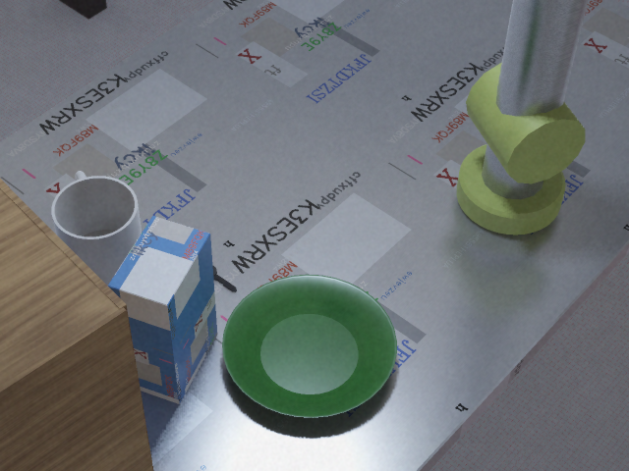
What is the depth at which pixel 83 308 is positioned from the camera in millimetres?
803

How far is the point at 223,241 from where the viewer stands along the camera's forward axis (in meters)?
1.30

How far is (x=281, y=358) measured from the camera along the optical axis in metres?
1.20

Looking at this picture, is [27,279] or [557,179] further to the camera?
[557,179]

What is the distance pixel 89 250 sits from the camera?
119.9 cm

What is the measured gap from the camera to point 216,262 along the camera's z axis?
4.205 ft

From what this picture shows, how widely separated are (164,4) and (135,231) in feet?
5.01

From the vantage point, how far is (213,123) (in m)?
1.42

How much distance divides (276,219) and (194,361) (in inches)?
8.91

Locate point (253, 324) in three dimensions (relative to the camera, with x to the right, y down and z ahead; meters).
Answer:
(-0.063, 0.092, 1.215)

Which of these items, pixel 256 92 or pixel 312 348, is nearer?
pixel 312 348

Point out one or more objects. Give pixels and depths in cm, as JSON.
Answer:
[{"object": "box", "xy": [169, 305], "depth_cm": 104.5}, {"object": "plate", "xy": [310, 345], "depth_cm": 120.7}]

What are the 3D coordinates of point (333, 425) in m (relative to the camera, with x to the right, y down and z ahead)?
(0.019, 0.186, 1.151)

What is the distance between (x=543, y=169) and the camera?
1.25 metres

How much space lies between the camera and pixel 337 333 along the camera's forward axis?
3.998 ft

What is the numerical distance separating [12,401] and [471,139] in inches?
30.73

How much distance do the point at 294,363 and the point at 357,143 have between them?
0.33 meters

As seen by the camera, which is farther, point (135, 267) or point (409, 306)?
point (409, 306)
